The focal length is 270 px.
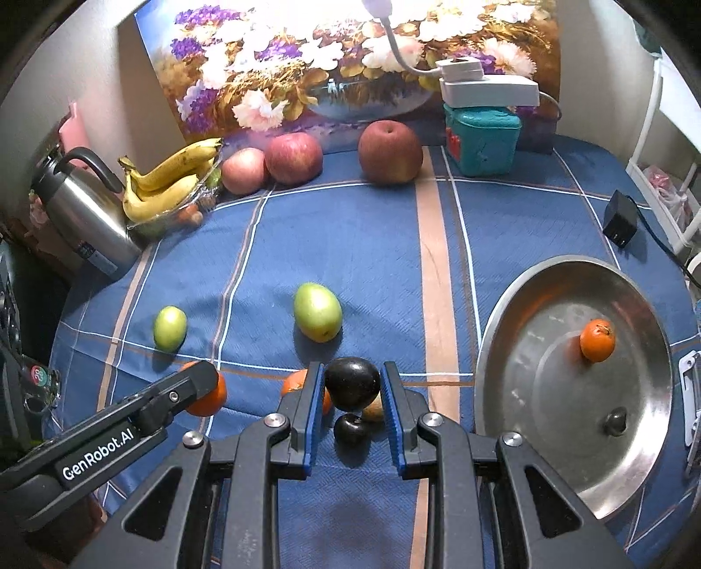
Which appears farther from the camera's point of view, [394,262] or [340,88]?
[340,88]

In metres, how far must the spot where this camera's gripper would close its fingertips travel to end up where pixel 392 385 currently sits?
0.034

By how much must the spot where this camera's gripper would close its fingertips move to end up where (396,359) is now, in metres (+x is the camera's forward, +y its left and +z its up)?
(0.076, -0.036, -0.009)

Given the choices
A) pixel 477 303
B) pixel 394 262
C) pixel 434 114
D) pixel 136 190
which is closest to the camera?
pixel 477 303

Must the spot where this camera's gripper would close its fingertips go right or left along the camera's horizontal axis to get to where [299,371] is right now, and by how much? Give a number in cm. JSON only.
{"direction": "left", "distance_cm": 3.7}

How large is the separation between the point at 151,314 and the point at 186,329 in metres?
0.087

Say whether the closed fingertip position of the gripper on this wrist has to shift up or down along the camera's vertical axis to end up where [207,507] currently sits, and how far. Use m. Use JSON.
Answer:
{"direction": "down", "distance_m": 0.019}

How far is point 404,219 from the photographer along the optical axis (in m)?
0.263

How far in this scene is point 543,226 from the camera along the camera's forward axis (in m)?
0.229

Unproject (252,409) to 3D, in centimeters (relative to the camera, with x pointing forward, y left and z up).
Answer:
(21.0, 8.5, -9.5)

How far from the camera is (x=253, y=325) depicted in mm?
248

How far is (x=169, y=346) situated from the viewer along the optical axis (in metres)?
0.238

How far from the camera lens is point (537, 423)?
0.157 metres

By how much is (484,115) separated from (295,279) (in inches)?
10.75

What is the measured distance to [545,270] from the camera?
17.8 centimetres

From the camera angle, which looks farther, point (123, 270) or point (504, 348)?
point (123, 270)

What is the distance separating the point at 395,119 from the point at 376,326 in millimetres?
284

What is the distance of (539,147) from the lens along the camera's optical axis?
0.912 ft

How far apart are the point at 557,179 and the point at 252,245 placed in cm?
41.1

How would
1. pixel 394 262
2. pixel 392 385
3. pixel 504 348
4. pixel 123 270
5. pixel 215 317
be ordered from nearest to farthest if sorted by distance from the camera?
pixel 392 385
pixel 504 348
pixel 394 262
pixel 215 317
pixel 123 270

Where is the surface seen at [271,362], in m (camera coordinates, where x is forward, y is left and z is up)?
(0.227, 0.069, -0.055)

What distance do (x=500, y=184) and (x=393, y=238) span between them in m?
0.161

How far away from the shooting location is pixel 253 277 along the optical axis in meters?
0.275

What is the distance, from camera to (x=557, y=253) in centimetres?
21.2

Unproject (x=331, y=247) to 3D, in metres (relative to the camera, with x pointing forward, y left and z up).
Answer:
(0.267, 0.018, 0.054)

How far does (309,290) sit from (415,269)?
0.313 ft

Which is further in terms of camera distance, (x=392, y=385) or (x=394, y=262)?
(x=394, y=262)
